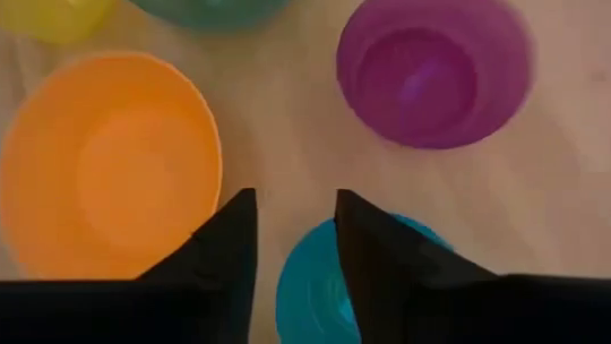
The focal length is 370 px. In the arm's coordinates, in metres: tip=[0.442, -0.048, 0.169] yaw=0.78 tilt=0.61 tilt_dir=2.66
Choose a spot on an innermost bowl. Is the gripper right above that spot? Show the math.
Innermost bowl: pixel (416, 84)
Going straight down, the gripper lands at: (318, 215)
Error right in the image ≈ 0.079 m
Error up in the image ≈ 0.099 m
Image right, in the arm's axes = (cos(yaw), sin(yaw)) = (cos(0.78), sin(0.78)) = (0.711, 0.703)
Image up, in the arm's axes = (-sin(yaw), cos(yaw)) = (-0.703, 0.711)
Move = error right * image right + error up * image up = 0.079 * (0.711, 0.703) + 0.099 * (-0.703, 0.711) = (-0.013, 0.126) m
New position = tip + move = (0.442, -0.048) + (-0.013, 0.126) = (0.429, 0.078) m
Length of the move = sqrt((-0.013)^2 + 0.126^2) = 0.127 m
Lined up (within 0.02 m)? 0.127 >= 0.02, so no
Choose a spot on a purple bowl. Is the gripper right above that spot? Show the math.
Purple bowl: pixel (433, 50)
Going straight down, the gripper lands at: (318, 215)
Error right in the image ≈ 0.094 m
Error up in the image ≈ 0.125 m
Image right, in the arm's axes = (cos(yaw), sin(yaw)) = (cos(0.78), sin(0.78)) = (0.711, 0.703)
Image up, in the arm's axes = (-sin(yaw), cos(yaw)) = (-0.703, 0.711)
Move = error right * image right + error up * image up = 0.094 * (0.711, 0.703) + 0.125 * (-0.703, 0.711) = (-0.021, 0.155) m
New position = tip + move = (0.442, -0.048) + (-0.021, 0.155) = (0.421, 0.107) m
Length of the move = sqrt((-0.021)^2 + 0.155^2) = 0.156 m
Lined up (within 0.02 m)? 0.156 >= 0.02, so no
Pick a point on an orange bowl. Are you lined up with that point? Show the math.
Orange bowl: pixel (110, 170)
Going straight down, the gripper lands at: (318, 215)
Error right in the image ≈ -0.178 m
Error up in the image ≈ 0.039 m
Image right, in the arm's axes = (cos(yaw), sin(yaw)) = (cos(0.78), sin(0.78)) = (0.711, 0.703)
Image up, in the arm's axes = (-sin(yaw), cos(yaw)) = (-0.703, 0.711)
Move = error right * image right + error up * image up = -0.178 * (0.711, 0.703) + 0.039 * (-0.703, 0.711) = (-0.154, -0.097) m
New position = tip + move = (0.442, -0.048) + (-0.154, -0.097) = (0.288, -0.145) m
Length of the move = sqrt((-0.154)^2 + (-0.097)^2) = 0.182 m
Lined up (within 0.02 m)? 0.182 >= 0.02, so no
